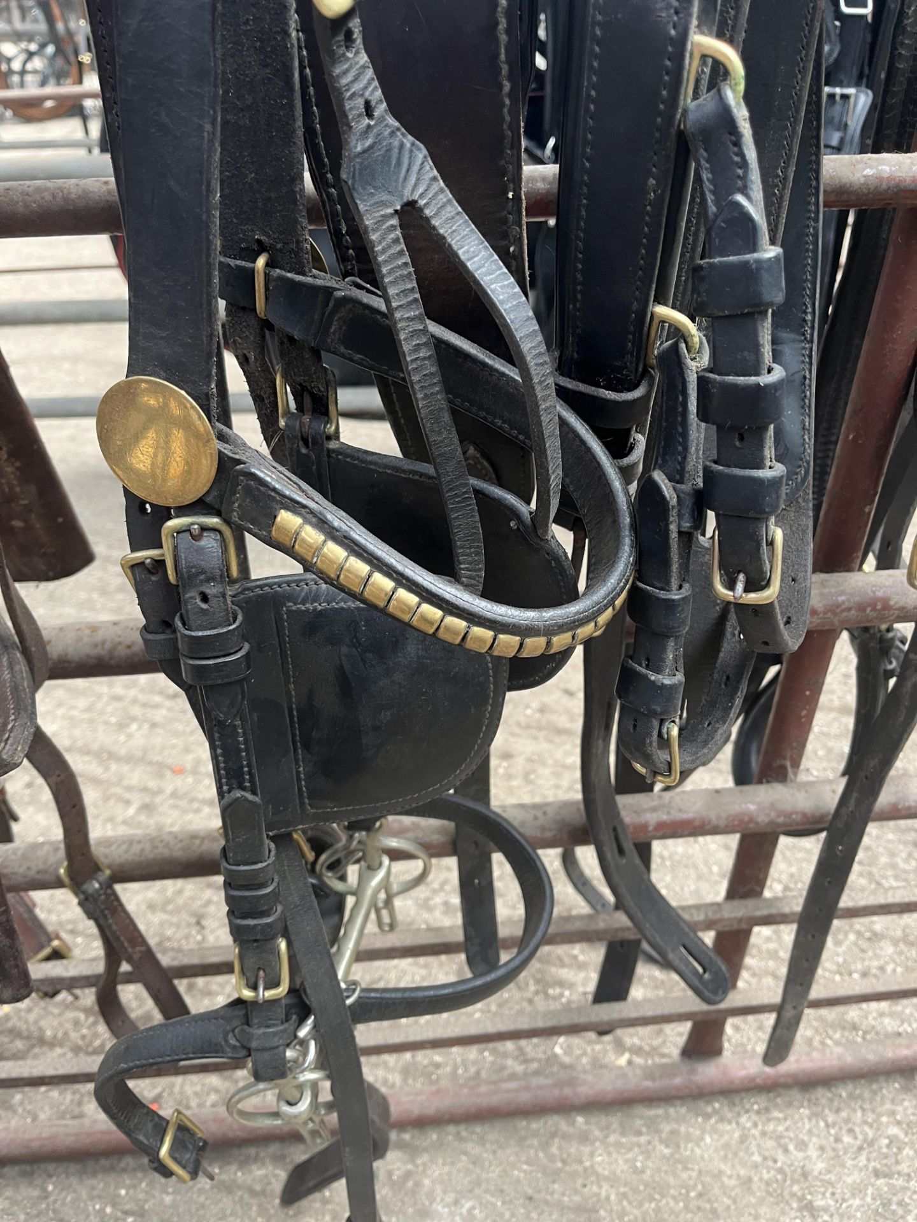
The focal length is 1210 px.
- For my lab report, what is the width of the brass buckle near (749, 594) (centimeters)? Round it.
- Approximately 3 cm.
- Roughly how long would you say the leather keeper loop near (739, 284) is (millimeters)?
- 35 mm, roughly.
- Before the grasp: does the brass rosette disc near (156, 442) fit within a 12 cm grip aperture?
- yes
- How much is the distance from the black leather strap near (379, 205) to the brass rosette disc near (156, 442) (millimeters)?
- Close to 112 mm.
